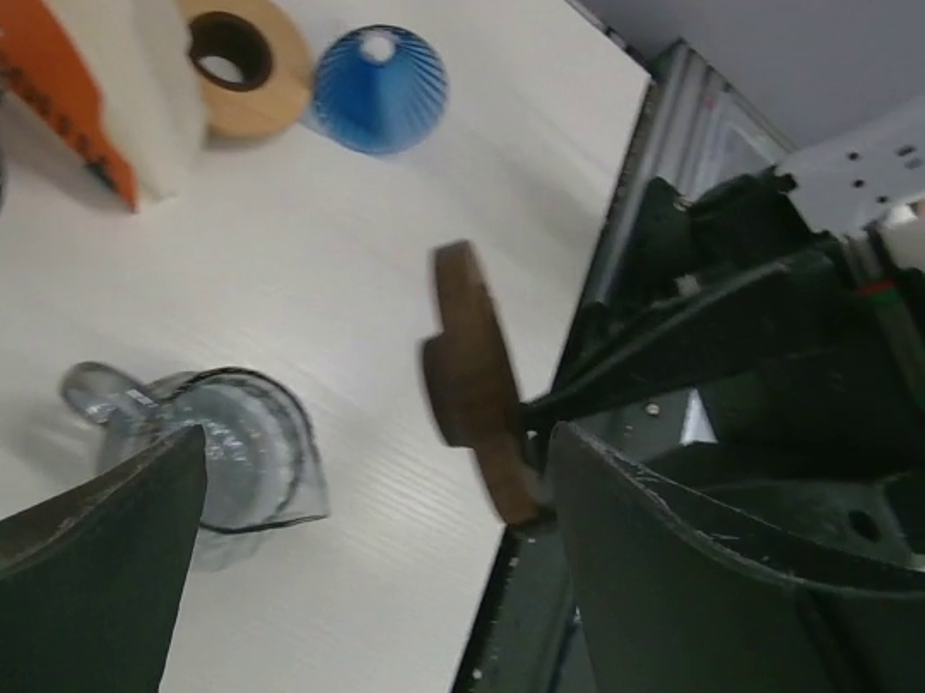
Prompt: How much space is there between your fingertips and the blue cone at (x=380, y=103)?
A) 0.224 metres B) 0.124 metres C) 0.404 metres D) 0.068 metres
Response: C

